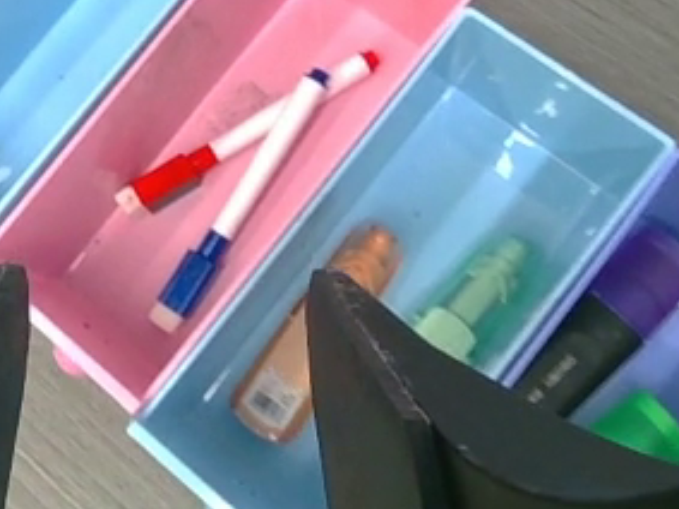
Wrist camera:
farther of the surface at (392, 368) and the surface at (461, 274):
The surface at (461, 274).
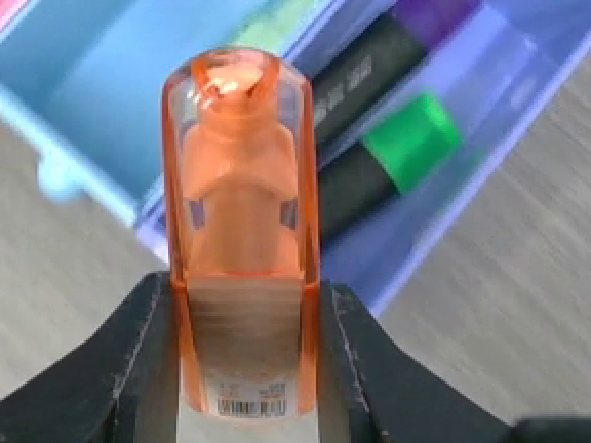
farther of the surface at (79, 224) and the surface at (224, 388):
The surface at (79, 224).
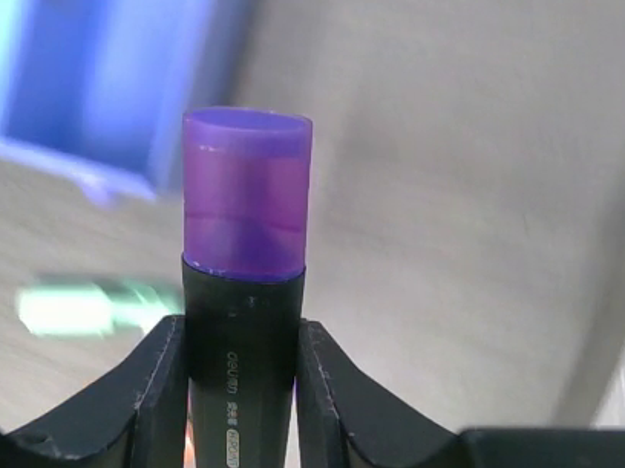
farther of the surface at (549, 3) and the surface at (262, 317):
The surface at (549, 3).
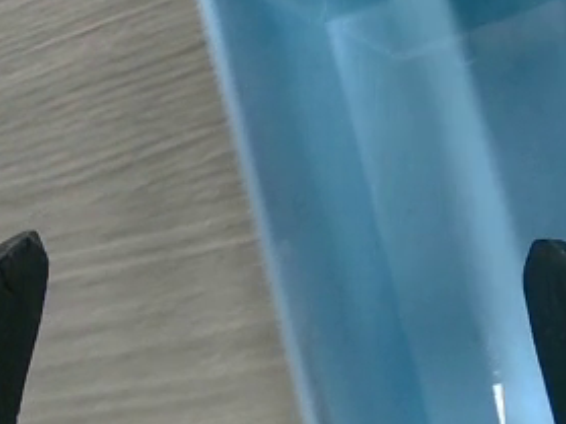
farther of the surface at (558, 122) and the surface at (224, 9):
The surface at (558, 122).
